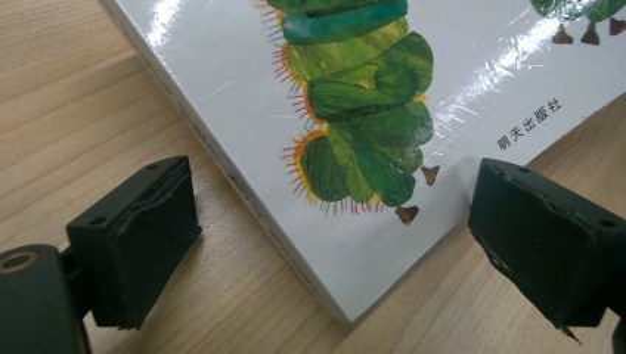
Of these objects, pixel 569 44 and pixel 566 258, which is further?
pixel 569 44

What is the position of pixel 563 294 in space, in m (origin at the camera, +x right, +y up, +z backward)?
(0.051, -0.024, -0.064)

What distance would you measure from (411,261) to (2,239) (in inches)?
4.45

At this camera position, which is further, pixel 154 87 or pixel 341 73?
pixel 154 87

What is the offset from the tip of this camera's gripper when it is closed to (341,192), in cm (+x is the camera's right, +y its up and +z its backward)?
(-0.2, 0.4, 3.0)

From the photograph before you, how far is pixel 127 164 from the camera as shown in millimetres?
104

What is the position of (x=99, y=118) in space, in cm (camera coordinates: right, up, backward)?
(-7.3, 2.0, -10.8)

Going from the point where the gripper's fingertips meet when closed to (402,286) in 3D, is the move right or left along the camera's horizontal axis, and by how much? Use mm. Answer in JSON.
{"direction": "right", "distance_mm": 20}

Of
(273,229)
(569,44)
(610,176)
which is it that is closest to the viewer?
(273,229)

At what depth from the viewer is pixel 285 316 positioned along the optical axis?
0.10m

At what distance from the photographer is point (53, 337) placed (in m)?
0.04

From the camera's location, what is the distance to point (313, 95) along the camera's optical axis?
0.08m

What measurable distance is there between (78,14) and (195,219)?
0.10 m

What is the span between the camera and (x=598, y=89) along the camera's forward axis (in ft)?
0.36

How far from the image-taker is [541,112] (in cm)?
10.3

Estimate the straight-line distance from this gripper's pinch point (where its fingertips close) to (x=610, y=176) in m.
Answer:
0.14

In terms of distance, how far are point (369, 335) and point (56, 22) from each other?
15.8 centimetres

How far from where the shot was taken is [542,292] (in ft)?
0.23

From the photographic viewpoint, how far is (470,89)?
96mm

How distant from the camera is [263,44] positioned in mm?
82

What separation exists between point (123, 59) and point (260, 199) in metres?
0.09

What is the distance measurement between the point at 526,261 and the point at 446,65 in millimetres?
58

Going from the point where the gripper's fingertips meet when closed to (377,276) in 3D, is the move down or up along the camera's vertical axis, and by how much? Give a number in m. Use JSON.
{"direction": "down", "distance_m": 0.018}

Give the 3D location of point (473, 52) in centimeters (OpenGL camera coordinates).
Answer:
(4.9, 3.9, -9.8)

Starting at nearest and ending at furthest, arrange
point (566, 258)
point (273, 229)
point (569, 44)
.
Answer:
point (566, 258) → point (273, 229) → point (569, 44)

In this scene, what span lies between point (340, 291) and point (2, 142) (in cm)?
11.2

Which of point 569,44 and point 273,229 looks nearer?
point 273,229
